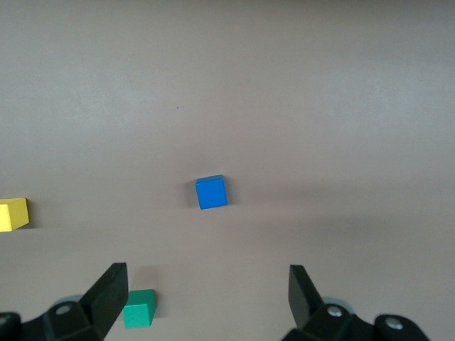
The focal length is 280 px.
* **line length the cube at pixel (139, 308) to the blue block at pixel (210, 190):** 27 centimetres
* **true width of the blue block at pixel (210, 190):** 5 centimetres
